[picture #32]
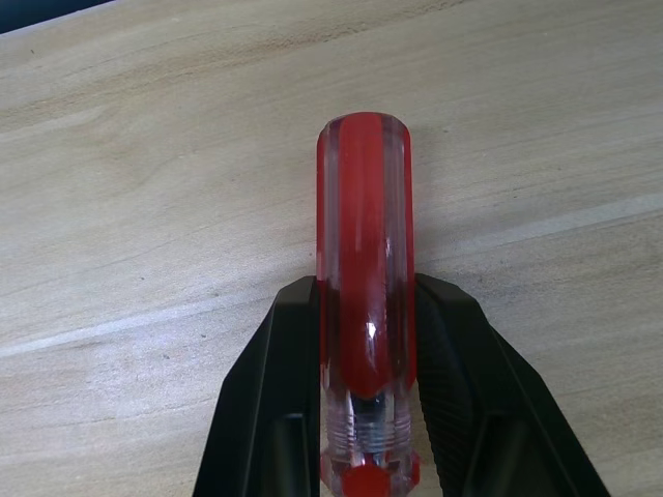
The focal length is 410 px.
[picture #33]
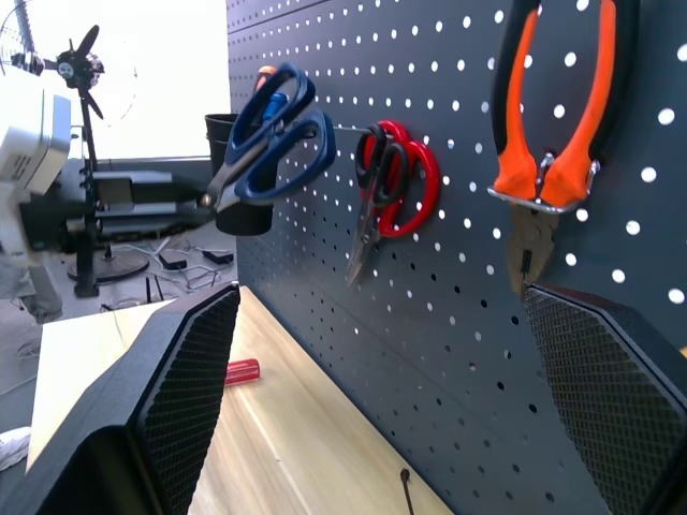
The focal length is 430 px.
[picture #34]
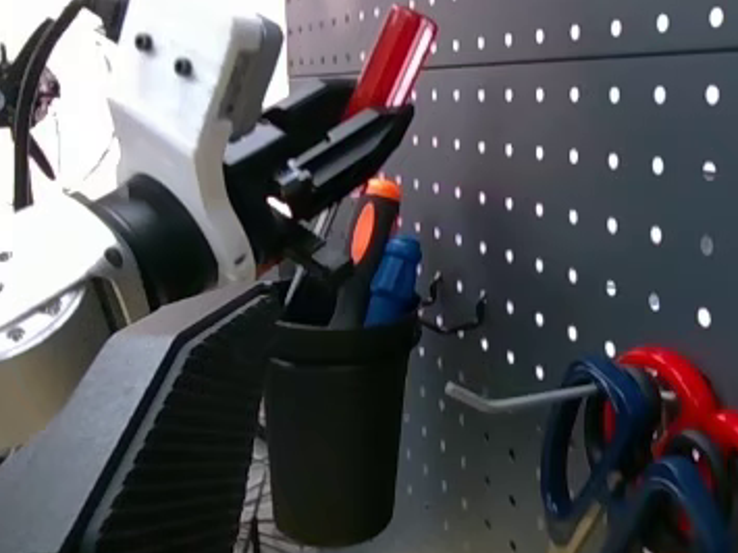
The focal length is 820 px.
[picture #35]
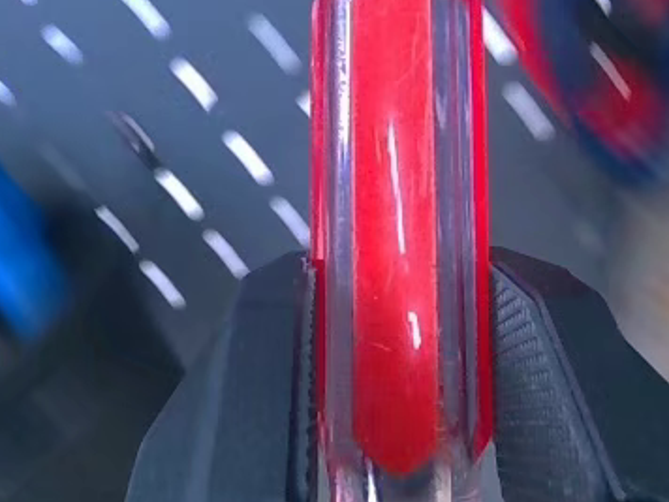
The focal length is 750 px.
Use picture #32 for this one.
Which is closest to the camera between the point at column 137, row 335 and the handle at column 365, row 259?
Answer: The handle at column 365, row 259 is closer.
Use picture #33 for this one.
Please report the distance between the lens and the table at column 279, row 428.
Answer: Roughly 41.4 centimeters from the viewpoint.
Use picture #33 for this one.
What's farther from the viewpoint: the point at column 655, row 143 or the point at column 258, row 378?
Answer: The point at column 258, row 378, I'd say.
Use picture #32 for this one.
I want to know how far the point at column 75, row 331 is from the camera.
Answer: About 12.6 centimeters from the camera.
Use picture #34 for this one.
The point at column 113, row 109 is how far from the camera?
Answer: Somewhere near 26.1 centimeters.
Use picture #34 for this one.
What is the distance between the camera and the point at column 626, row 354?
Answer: Its depth is about 26.7 centimeters.
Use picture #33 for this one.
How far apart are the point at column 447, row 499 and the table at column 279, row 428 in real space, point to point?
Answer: Around 16.6 centimeters, point to point.
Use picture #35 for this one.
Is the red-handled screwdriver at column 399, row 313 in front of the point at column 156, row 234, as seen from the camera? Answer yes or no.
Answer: yes
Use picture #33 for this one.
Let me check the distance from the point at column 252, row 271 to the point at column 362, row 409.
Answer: Roughly 32.6 centimeters.
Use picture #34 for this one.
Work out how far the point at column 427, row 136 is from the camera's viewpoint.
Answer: Close to 41.2 centimeters.
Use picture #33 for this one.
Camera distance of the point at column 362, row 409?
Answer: Somewhere near 43.8 centimeters.
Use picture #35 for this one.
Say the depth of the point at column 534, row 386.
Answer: 7.6 centimeters from the camera.
